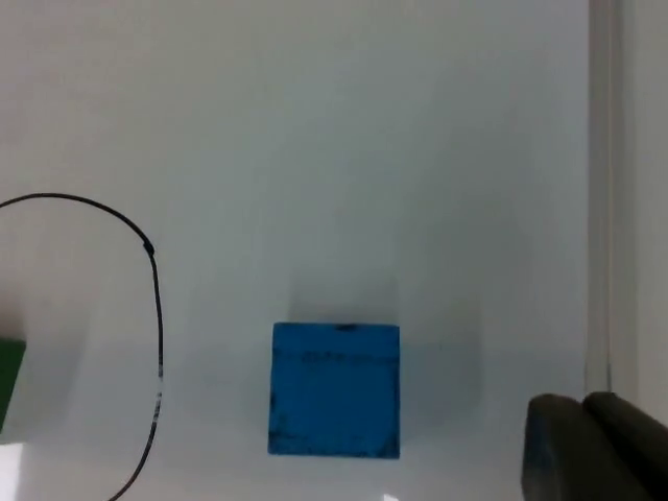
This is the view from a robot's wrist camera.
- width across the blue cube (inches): 2
